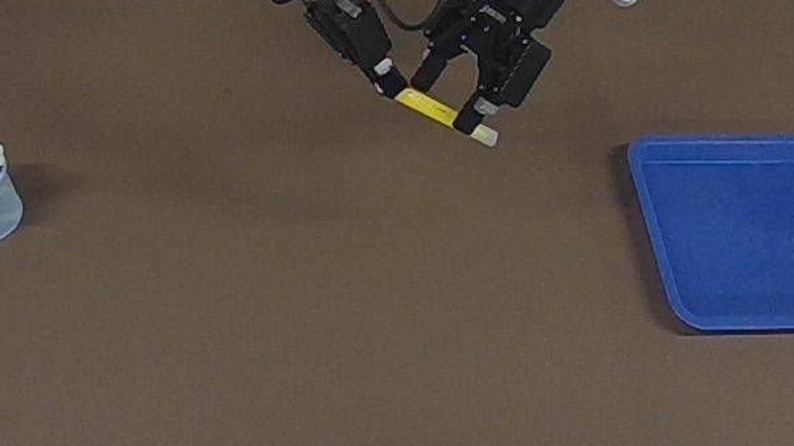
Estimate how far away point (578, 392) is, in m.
0.885
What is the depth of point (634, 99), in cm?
111.9
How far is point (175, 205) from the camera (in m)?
1.015
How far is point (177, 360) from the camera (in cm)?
90.0
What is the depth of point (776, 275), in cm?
96.8
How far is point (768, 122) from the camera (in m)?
1.103
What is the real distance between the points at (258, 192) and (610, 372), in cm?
46.2
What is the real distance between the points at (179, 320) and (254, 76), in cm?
37.1
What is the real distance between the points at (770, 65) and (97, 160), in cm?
95.1
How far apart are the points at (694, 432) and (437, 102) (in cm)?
46.2
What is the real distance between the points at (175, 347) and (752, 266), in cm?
68.7
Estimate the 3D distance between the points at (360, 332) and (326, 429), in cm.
11.5
